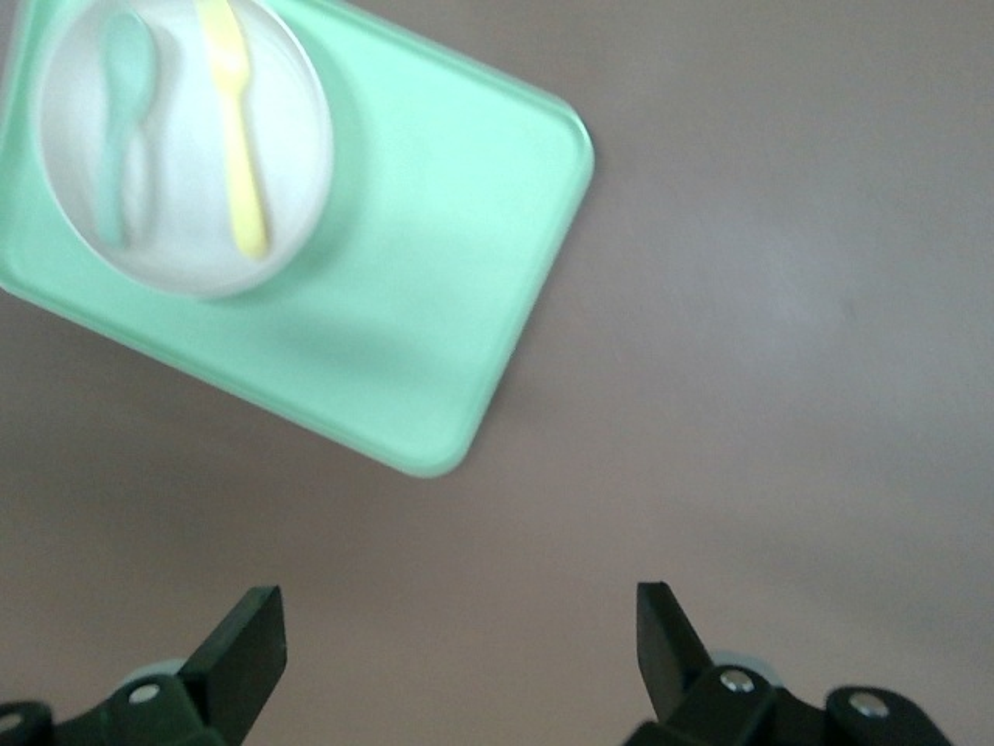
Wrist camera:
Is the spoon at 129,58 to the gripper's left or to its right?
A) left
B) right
A)
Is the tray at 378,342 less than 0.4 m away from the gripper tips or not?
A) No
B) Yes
B)
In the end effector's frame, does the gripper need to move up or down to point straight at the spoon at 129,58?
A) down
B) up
B)
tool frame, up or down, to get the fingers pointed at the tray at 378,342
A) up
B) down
A)
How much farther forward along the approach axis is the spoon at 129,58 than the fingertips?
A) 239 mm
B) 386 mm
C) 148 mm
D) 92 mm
A)
